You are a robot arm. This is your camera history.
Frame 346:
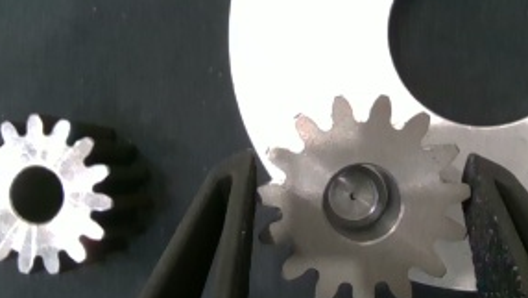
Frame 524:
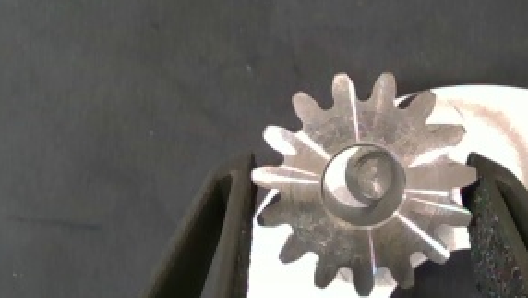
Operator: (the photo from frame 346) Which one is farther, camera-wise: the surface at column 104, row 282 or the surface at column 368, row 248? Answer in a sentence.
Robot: Between the surface at column 104, row 282 and the surface at column 368, row 248, the one lying at greater depth is the surface at column 104, row 282.
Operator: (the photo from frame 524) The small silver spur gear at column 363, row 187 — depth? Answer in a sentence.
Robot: From where the picture was taken, the small silver spur gear at column 363, row 187 is about 0.11 meters away.
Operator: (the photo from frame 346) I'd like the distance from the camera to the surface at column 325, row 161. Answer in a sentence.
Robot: The camera is separated from the surface at column 325, row 161 by 0.11 meters.
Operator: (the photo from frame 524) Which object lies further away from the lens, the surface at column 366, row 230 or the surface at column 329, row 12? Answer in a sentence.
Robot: Between the surface at column 329, row 12 and the surface at column 366, row 230, the one that lies farther from the camera is the surface at column 329, row 12.
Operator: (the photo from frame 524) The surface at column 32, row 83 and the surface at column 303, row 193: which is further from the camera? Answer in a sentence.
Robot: Of the surface at column 32, row 83 and the surface at column 303, row 193, the one with the larger depth is the surface at column 32, row 83.
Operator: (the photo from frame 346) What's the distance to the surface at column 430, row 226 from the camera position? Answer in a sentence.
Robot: The surface at column 430, row 226 has a depth from the camera of 0.11 meters.
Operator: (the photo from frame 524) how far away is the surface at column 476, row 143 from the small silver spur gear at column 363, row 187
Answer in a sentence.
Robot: A straight line from the small silver spur gear at column 363, row 187 to the surface at column 476, row 143 would be 0.06 meters long.
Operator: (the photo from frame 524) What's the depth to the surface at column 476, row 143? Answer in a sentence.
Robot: The surface at column 476, row 143 sits 0.15 meters from the camera.
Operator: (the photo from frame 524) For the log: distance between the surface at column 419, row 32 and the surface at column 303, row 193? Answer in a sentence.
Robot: The surface at column 419, row 32 and the surface at column 303, row 193 sit about 0.08 meters from each other.
